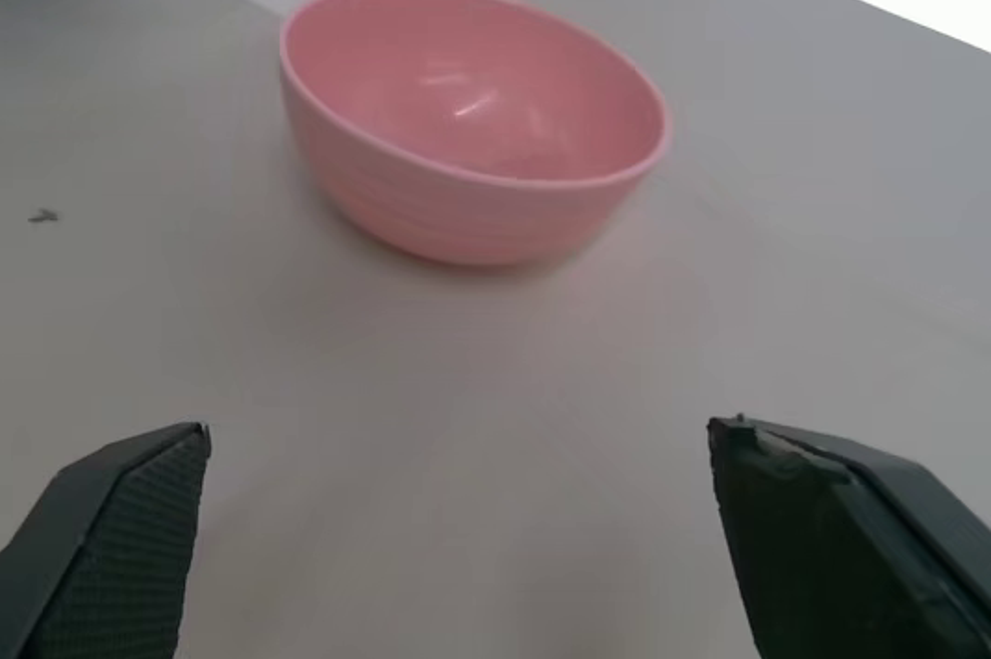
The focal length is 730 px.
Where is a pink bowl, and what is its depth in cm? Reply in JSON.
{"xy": [469, 126], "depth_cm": 29.1}
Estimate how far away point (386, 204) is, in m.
0.220
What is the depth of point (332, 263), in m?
0.253
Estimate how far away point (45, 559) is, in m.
0.064
